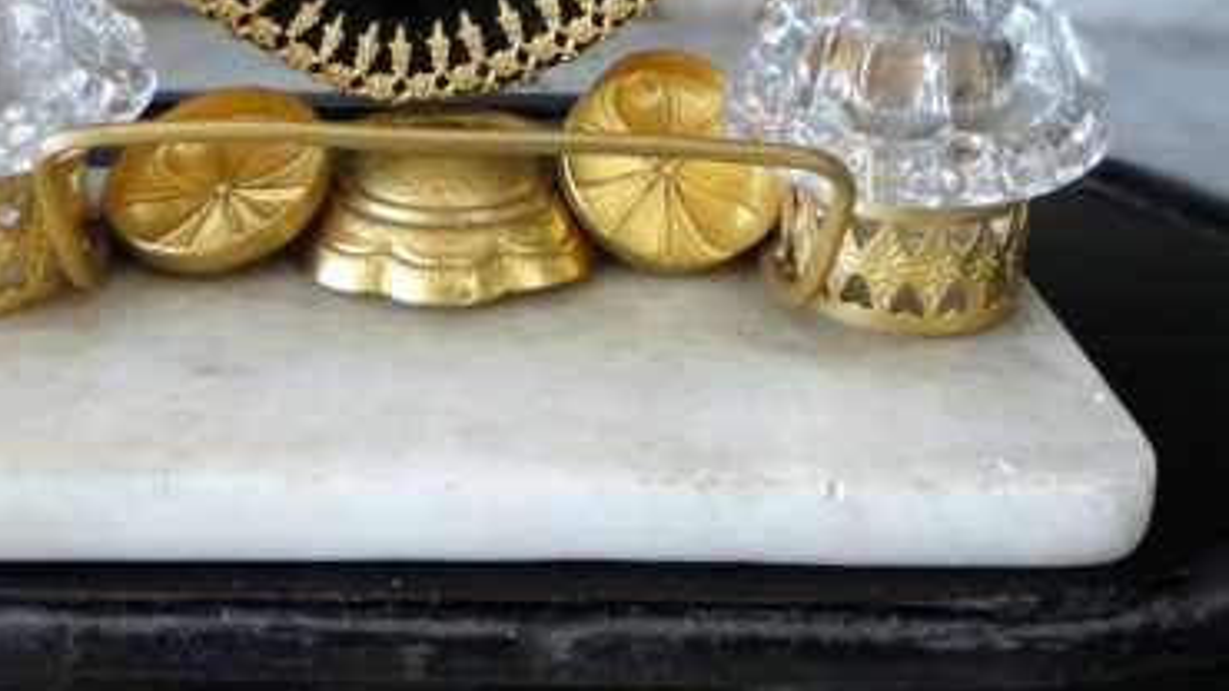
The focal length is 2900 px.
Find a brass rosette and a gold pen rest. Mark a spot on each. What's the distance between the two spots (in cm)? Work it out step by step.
Brass rosette: pixel (217, 187), depth ≈ 36.3 cm
Gold pen rest: pixel (433, 151), depth ≈ 34.7 cm
Difference across the image ≈ 2.8 cm
Depth difference = 36.3 − 34.7 = 1.6 cm
Distance = √(difference across the image² + depth difference²) = √(2.8² + 1.6²) = 3.2 cm
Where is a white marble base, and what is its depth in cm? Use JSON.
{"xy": [440, 436], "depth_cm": 33.0}
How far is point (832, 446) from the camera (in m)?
0.330
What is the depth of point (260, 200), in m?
0.362
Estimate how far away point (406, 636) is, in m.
0.318
